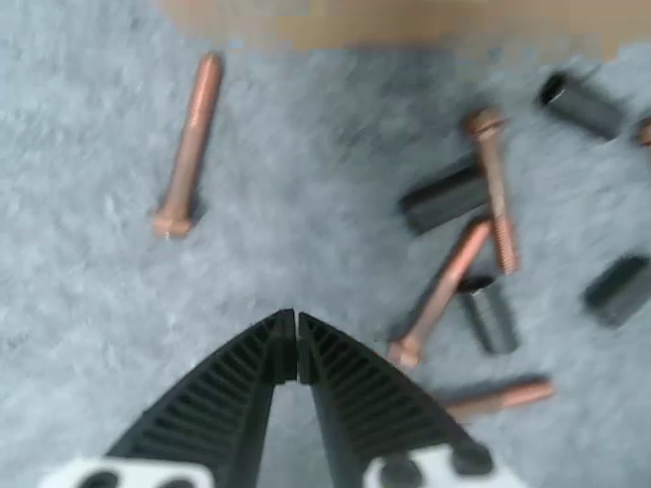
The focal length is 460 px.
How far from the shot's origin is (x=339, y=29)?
0.192 m

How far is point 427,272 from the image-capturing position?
0.212m

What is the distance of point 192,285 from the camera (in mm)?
203

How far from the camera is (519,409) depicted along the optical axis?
0.228 metres

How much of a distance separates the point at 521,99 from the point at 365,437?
0.573ft

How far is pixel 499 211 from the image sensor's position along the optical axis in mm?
201

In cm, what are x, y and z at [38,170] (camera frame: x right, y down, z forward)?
(-11.8, -3.1, 19.0)

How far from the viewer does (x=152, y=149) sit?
0.193 meters

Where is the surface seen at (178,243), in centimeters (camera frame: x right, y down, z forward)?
(-6.3, 0.0, 20.0)

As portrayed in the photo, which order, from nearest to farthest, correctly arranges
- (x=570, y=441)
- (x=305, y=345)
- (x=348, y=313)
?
1. (x=305, y=345)
2. (x=348, y=313)
3. (x=570, y=441)

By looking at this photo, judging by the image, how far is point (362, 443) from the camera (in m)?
0.084

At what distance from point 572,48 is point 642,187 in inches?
2.86

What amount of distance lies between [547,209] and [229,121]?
0.149 meters

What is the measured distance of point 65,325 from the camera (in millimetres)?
202

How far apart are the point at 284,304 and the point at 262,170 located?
61 millimetres

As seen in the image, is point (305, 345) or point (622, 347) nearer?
point (305, 345)

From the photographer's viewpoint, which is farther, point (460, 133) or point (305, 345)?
point (460, 133)

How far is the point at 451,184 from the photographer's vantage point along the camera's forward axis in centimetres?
19.3

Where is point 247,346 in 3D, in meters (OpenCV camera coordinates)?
(-0.018, 0.025, 0.111)

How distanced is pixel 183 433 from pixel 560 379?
0.204 metres

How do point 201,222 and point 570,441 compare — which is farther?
point 570,441

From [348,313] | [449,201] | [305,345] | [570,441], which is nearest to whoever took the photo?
[305,345]

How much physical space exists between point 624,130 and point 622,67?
0.028m
